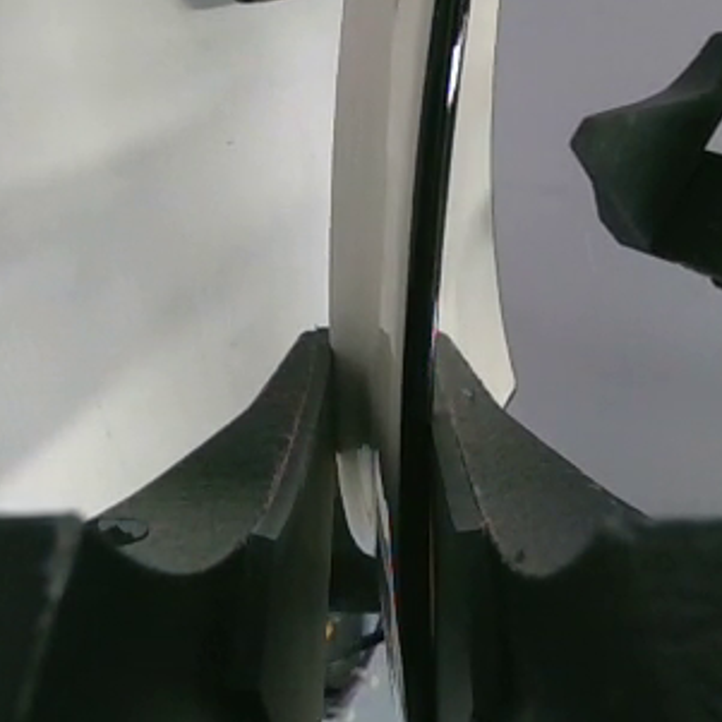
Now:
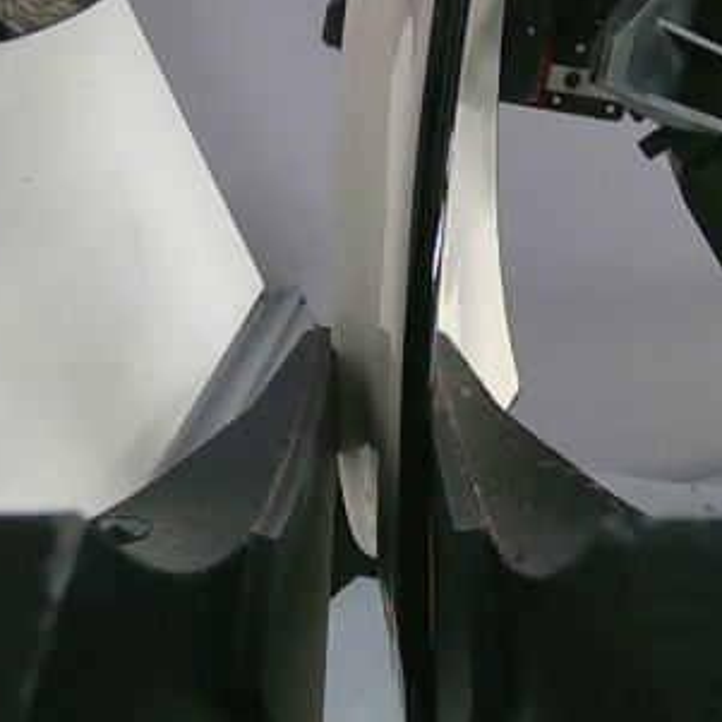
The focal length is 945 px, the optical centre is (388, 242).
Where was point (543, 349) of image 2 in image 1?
[674, 424]
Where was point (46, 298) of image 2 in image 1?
[225, 263]
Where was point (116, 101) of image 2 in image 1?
[319, 83]
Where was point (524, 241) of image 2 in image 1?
[683, 310]
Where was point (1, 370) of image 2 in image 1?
[174, 325]
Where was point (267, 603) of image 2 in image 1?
on the gripper
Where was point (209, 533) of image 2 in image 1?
on the gripper
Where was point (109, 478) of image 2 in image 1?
hidden
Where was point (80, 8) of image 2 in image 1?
out of view
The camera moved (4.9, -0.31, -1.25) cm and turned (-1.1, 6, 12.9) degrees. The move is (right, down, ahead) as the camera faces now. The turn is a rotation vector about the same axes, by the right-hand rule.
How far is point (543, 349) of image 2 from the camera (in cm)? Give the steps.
In image 1: (674, 424)
Lens distortion: small
With the camera's turn undone = (674, 424) rotated by (1.1, -6, -12.9) degrees = (599, 345)
Shift in x = 599 - 543 = 56 px
Pixels from centre = 599 - 388 = 211 px
Depth = (focal length * move right - pixels from centre * move ahead) / shift = (945 * 4.9 - 211 * (-1.25)) / 56 = (4630.5 - (-263.75)) / 56 = 4894.25 / 56 = 87.4 cm
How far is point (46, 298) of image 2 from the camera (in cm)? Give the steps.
In image 1: (225, 263)
Lens distortion: small
With the camera's turn undone = (225, 263) rotated by (1.1, -6, -12.9) degrees = (129, 293)
Shift in x = 129 - 46 = 83 px
Pixels from centre = 129 - 388 = -259 px
Depth = (focal length * move right - pixels from centre * move ahead) / shift = (945 * 4.9 - (-259) * (-1.25)) / 83 = (4630.5 - 323.75) / 83 = 4306.75 / 83 = 51.9 cm
